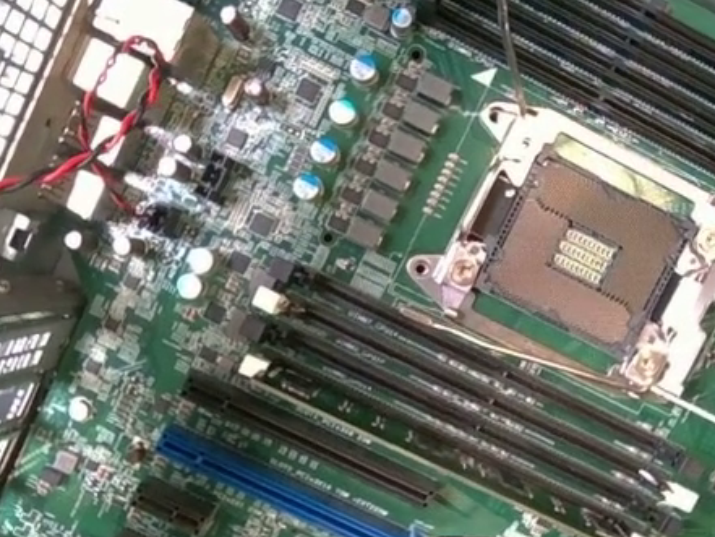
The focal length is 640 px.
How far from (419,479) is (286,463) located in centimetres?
4.7

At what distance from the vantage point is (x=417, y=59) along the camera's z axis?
21.6 cm

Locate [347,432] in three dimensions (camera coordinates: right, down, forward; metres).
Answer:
(-0.003, 0.057, 0.220)

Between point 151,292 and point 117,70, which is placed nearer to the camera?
point 117,70

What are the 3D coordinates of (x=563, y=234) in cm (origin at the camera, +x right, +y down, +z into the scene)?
(7.0, -1.2, 21.2)

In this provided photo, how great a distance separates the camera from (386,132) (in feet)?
0.710

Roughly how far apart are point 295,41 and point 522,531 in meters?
0.185

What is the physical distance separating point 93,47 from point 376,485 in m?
0.159

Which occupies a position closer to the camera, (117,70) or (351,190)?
(117,70)

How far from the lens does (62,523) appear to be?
22.6 cm

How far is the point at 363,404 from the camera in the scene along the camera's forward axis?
211 millimetres

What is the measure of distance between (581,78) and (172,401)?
176 millimetres

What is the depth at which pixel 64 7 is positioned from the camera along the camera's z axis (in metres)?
0.182

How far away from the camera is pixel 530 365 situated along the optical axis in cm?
21.5

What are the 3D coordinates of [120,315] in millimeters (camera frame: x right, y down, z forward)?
(-80, 16, 223)

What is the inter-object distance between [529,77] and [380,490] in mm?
147

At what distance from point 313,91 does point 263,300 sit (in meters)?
0.072

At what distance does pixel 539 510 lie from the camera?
19.6 cm

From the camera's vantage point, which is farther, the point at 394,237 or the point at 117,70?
the point at 394,237

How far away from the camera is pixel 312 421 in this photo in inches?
8.69

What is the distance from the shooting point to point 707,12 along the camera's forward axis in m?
0.209
